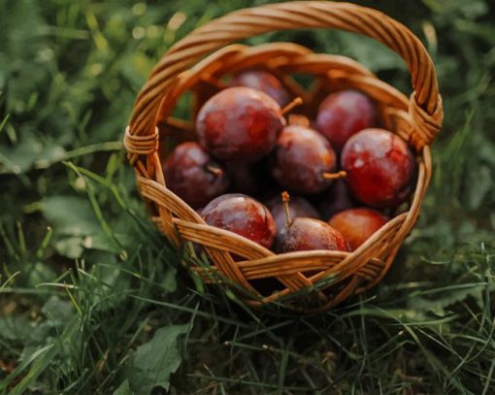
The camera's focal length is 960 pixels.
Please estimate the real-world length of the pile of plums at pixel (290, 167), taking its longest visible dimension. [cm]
around 14.4 centimeters

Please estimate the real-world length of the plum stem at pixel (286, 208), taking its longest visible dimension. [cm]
around 1.9 centimeters

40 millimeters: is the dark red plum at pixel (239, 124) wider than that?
yes

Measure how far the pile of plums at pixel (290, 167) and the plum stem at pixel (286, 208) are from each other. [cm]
around 4.2 centimeters

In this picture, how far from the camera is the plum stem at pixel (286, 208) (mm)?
around 521 millimeters

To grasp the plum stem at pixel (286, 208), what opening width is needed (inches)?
around 0.1 inches

